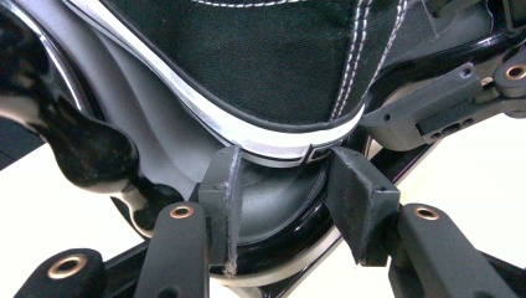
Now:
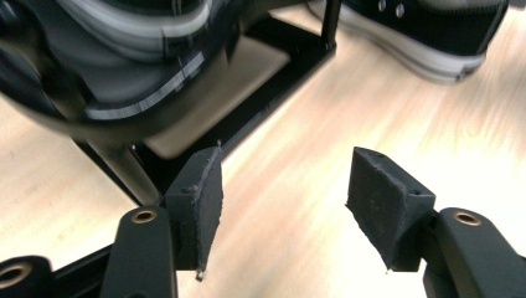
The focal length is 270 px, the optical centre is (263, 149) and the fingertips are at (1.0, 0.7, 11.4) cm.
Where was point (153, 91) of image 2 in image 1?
[287, 215]
